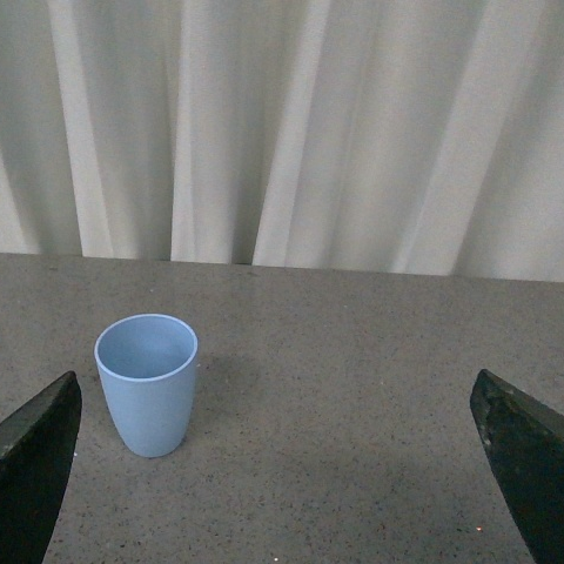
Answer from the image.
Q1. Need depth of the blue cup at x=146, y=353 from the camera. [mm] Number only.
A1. 409

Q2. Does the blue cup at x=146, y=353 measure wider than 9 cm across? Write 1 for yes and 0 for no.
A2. 0

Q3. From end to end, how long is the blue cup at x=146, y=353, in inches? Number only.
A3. 4.7

